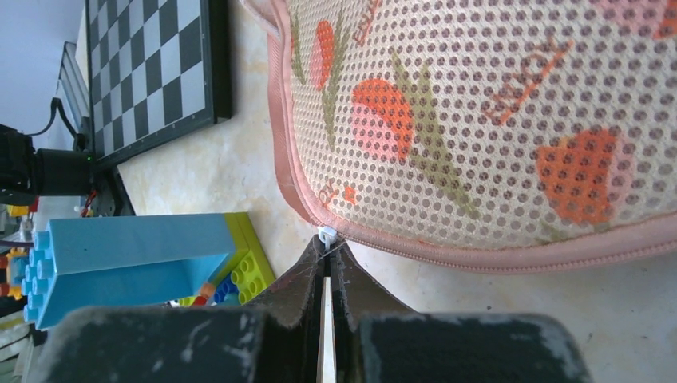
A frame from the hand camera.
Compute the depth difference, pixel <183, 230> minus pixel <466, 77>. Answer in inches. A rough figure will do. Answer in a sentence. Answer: The gap is 5 in.
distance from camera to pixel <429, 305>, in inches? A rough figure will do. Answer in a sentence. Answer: Pixel <429, 305> sits about 6 in away.
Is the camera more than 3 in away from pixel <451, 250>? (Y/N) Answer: Y.
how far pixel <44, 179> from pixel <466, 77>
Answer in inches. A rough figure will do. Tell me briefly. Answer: About 20 in apart.
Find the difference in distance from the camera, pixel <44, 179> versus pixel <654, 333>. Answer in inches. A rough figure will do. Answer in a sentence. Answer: That's about 12 in.
